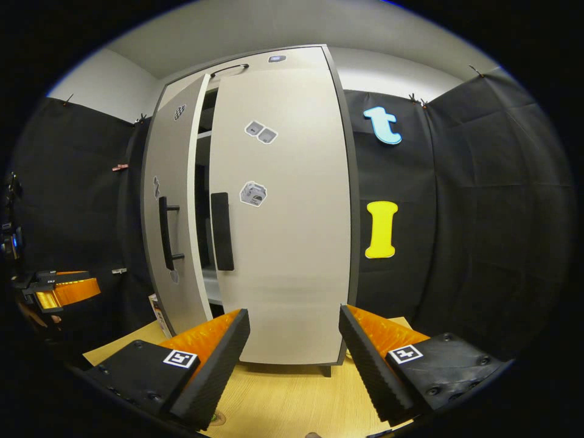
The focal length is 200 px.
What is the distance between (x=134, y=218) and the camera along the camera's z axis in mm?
934

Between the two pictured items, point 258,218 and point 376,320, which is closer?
point 376,320

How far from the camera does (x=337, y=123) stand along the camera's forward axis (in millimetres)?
287

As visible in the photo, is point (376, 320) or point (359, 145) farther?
point (359, 145)

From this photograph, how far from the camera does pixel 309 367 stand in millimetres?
449

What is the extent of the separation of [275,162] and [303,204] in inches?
3.46

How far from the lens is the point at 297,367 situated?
45.4 cm

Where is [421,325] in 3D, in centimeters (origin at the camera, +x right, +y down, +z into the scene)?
(86.0, 78.4, 87.5)

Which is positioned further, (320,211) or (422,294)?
(422,294)

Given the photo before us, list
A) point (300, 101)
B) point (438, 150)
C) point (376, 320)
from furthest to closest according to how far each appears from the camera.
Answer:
point (438, 150) → point (300, 101) → point (376, 320)

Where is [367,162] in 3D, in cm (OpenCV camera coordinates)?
(41.1, -35.1, 95.7)

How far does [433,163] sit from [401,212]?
42.5 centimetres

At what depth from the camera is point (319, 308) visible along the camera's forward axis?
31.1cm

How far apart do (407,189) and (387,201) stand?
153 mm

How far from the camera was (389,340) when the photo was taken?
0.078 meters

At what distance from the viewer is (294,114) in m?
0.292

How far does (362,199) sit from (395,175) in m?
0.254

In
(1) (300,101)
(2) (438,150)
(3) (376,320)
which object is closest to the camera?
(3) (376,320)

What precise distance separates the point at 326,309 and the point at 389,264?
0.825 metres

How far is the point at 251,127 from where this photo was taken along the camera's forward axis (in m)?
0.297

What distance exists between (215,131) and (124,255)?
116.9 cm

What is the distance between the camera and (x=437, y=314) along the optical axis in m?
0.779

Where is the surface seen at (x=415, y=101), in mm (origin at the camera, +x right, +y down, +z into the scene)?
(854, -926, 892)
